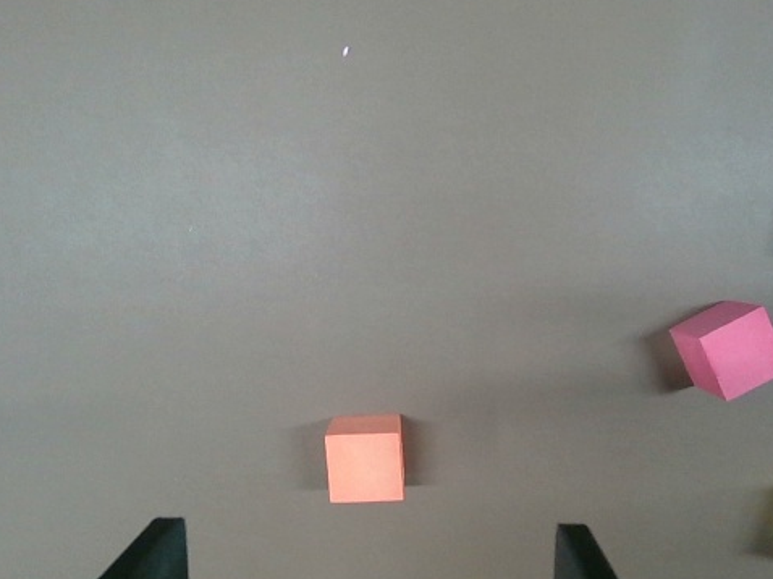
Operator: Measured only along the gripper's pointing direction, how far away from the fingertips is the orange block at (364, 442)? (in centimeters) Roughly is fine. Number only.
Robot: 36
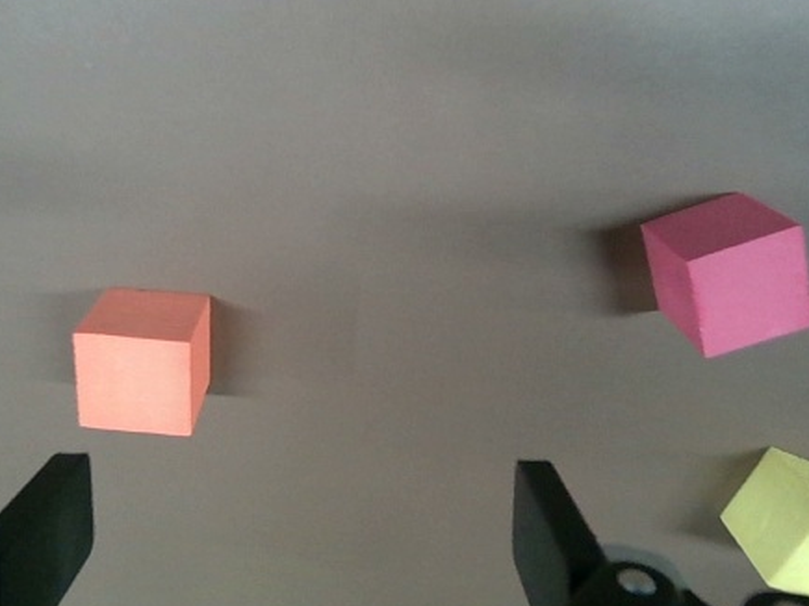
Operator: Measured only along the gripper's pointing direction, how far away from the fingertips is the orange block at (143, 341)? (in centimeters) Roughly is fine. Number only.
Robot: 21
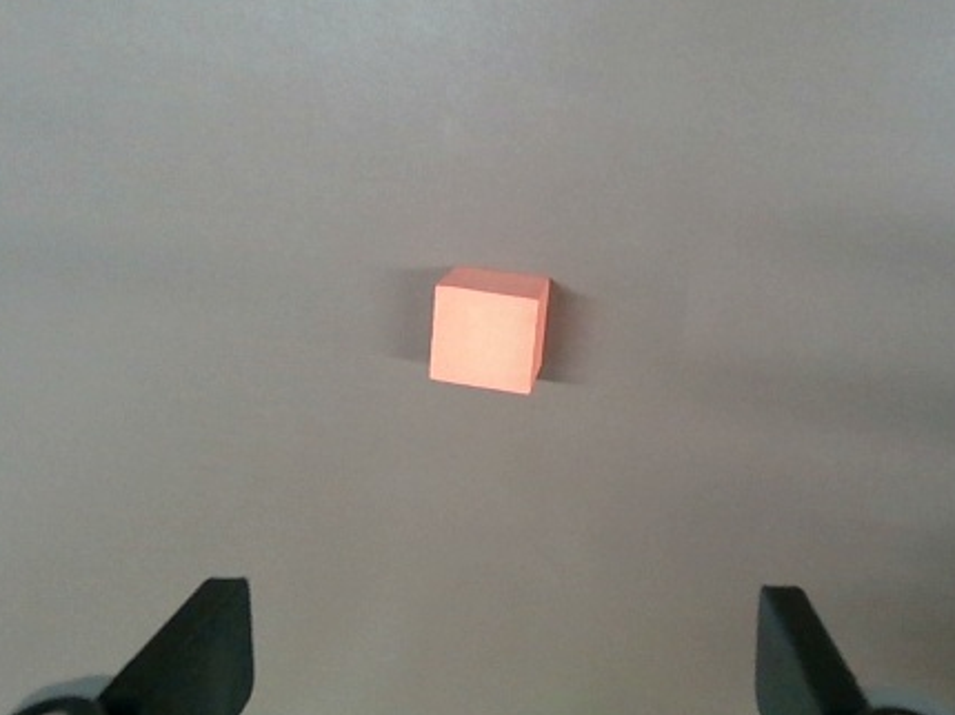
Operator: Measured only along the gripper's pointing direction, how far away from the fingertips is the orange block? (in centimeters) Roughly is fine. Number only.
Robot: 35
